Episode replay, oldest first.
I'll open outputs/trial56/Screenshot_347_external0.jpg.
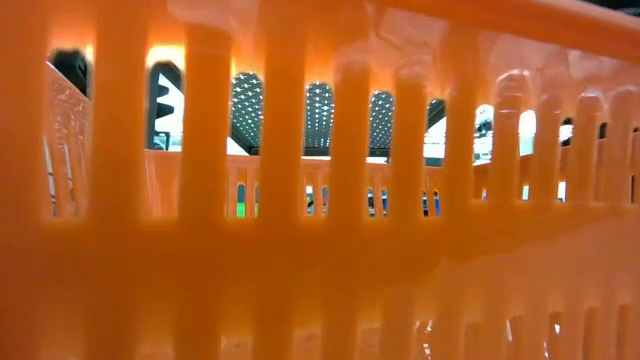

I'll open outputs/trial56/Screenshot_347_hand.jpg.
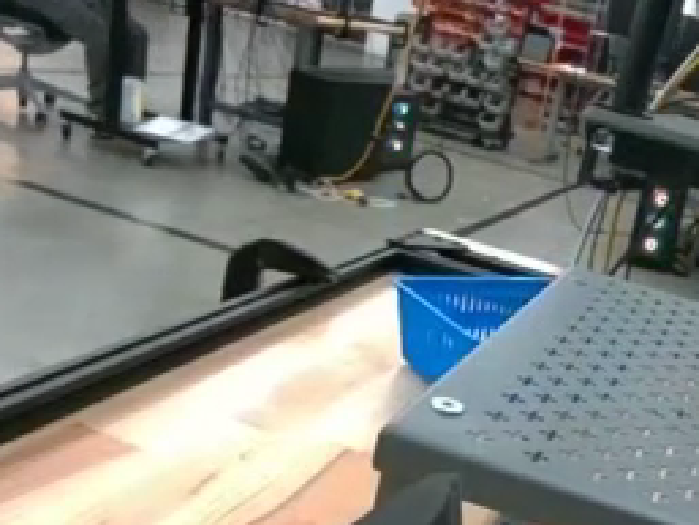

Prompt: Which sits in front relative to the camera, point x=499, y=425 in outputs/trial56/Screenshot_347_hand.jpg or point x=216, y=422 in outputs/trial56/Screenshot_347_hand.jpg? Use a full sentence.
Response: Between point x=499, y=425 in outputs/trial56/Screenshot_347_hand.jpg and point x=216, y=422 in outputs/trial56/Screenshot_347_hand.jpg, the one that comes first in depth is point x=499, y=425 in outputs/trial56/Screenshot_347_hand.jpg.

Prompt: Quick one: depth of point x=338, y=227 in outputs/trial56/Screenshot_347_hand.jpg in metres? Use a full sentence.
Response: The range from the camera to point x=338, y=227 in outputs/trial56/Screenshot_347_hand.jpg is 4.04 m.

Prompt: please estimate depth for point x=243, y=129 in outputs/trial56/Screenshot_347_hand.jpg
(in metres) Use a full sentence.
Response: The camera is separated from point x=243, y=129 in outputs/trial56/Screenshot_347_hand.jpg by 4.86 m.

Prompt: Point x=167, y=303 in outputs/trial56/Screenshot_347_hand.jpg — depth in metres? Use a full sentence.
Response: Point x=167, y=303 in outputs/trial56/Screenshot_347_hand.jpg sits 2.97 m from the camera.

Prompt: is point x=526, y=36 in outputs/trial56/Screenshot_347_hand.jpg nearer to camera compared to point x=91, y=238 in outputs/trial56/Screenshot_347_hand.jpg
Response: no

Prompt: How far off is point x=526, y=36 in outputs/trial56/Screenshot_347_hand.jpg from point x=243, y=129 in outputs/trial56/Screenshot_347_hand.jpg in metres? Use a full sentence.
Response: Measured point to point, point x=243, y=129 in outputs/trial56/Screenshot_347_hand.jpg and point x=526, y=36 in outputs/trial56/Screenshot_347_hand.jpg are 1.57 m apart.

